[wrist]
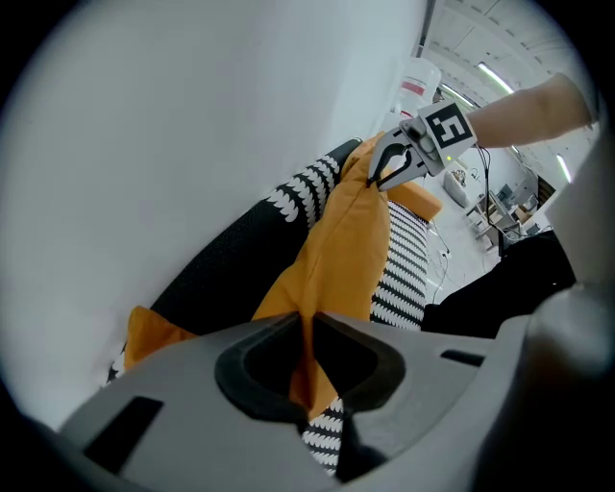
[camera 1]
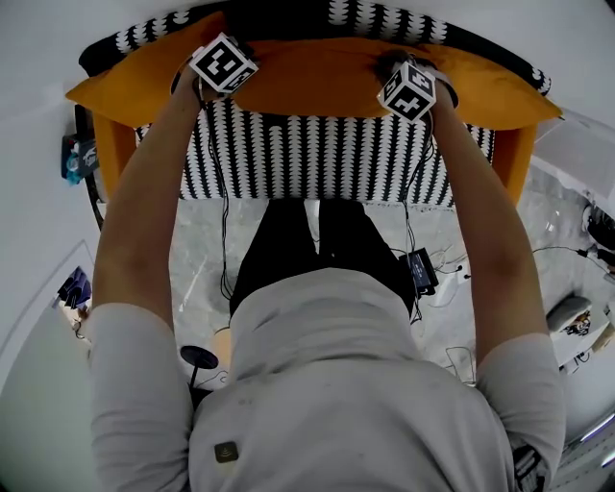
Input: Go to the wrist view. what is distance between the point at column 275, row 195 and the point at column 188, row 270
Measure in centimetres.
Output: 21.2 centimetres
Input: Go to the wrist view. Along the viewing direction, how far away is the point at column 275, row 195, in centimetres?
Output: 29.2 centimetres
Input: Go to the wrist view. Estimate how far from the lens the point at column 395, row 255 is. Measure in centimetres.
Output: 60.9 centimetres
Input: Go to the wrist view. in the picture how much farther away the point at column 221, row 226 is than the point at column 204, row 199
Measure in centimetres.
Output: 5.0 centimetres
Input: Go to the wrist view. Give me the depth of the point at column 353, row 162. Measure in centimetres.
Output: 34.0 centimetres
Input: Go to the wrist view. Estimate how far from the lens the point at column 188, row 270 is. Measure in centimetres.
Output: 18.2 centimetres
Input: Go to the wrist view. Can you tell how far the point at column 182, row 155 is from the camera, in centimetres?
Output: 11.6 centimetres
